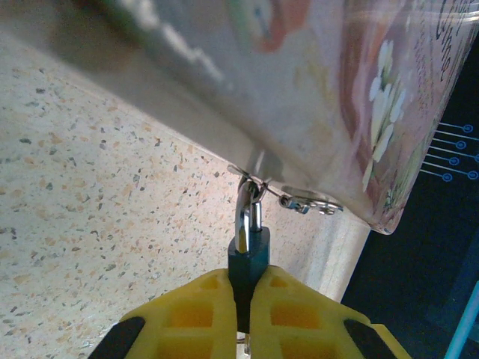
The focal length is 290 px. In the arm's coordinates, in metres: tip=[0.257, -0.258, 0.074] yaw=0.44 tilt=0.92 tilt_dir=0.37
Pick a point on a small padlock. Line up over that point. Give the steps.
Small padlock: at (249, 256)
Going straight down, the gripper lands at: (131, 213)
Offset right in the image ~ -0.003 m
Offset up in the image ~ 0.018 m (as if seen from straight overhead; perspective puts the point's pixel below the landing spot)
Image right, in the arm's axes = (cos(yaw), sin(yaw)) = (cos(0.44), sin(0.44)) = (0.905, 0.426)
Image up, in the arm's axes = (-sin(yaw), cos(yaw)) = (-0.426, 0.905)
Move = offset right * image right + offset up * image up = -0.003 * (0.905, 0.426) + 0.018 * (-0.426, 0.905) = (-0.010, 0.015) m
Goal = tip + move = (0.257, -0.258) + (-0.010, 0.015) = (0.247, -0.243) m
Distance to move = sqrt((-0.010)**2 + 0.015**2) = 0.018 m
Lined up to begin with (within 0.02 m)? 0.018 < 0.02, so yes
